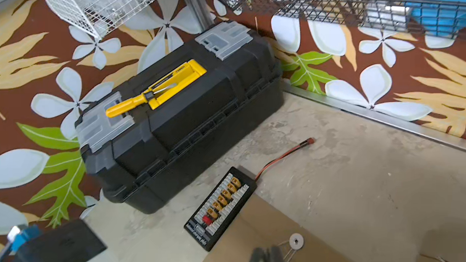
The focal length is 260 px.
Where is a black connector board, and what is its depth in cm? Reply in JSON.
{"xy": [210, 221], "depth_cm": 47.5}
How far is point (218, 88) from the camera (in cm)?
49.1
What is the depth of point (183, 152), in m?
0.490
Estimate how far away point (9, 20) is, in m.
0.439
